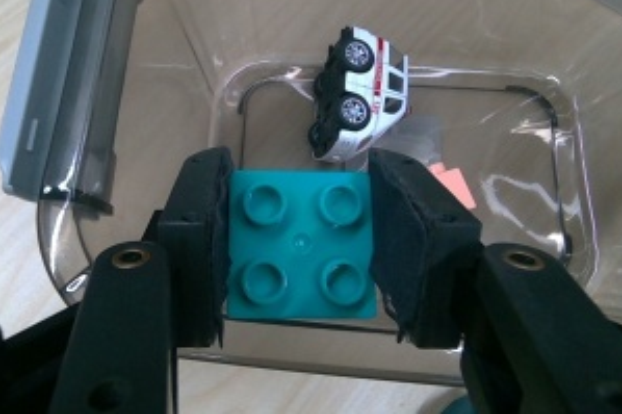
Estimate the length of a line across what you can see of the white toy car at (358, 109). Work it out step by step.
True size ≈ 5.9 cm
Edge pixels: (354, 155), (365, 30)
Size in the image = √((365 − 354)² + (155 − 30)²) = 125 px
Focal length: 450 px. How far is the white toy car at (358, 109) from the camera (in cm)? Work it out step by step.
Depth = focal length × true size ÷ size in the image = 450 × 5.9 ÷ 125 = 21.2 cm
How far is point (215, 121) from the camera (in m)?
0.25
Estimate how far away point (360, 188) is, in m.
0.11
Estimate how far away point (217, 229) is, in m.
0.09
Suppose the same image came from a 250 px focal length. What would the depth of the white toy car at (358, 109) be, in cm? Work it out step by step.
Depth = focal length × true size ÷ size in the image = 250 × 5.9 ÷ 125 = 11.8 cm
